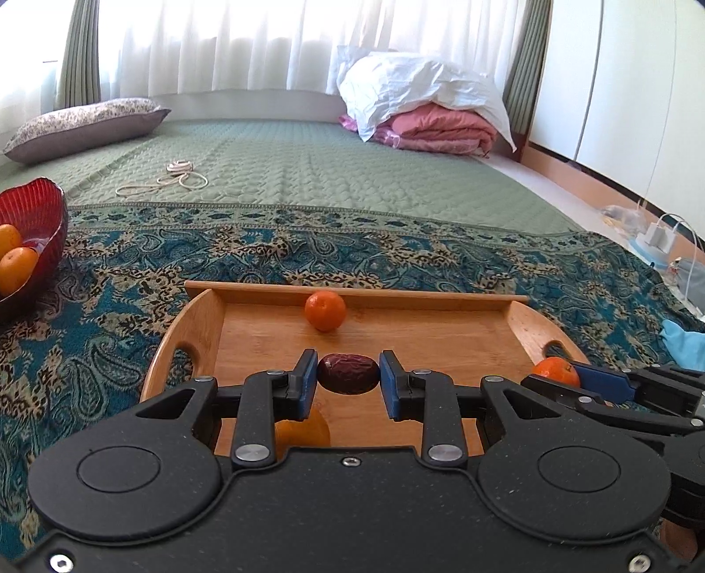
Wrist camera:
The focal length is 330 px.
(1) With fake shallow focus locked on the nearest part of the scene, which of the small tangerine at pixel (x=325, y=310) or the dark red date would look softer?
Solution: the small tangerine
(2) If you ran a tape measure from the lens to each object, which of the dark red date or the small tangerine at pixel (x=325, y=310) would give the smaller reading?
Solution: the dark red date
